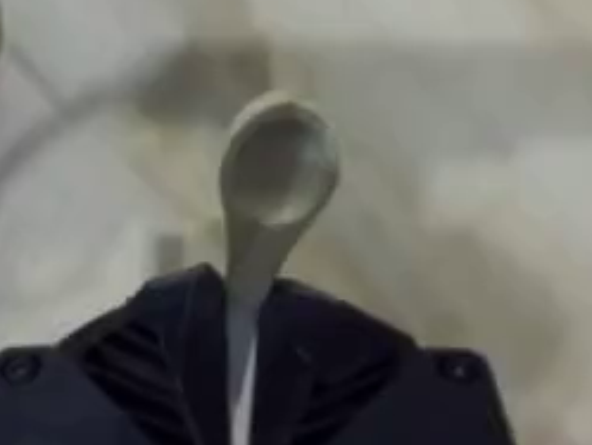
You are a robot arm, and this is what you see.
Q: Is the wooden spoon at (x=272, y=182) farther from the camera than the surface at (x=58, y=189), or is it the other way around?
A: The surface at (x=58, y=189)
Q: What's the straight distance from the wooden spoon at (x=272, y=182) over to the surface at (x=129, y=79)? (Unit: metres)
A: 0.111 m
Q: How far off is the surface at (x=198, y=160) from whoever took this picture? (Unit: metres)
A: 0.295 m
Q: Let me check the distance from the surface at (x=58, y=189) to the surface at (x=198, y=160). (Unit: metres)
A: 0.048 m
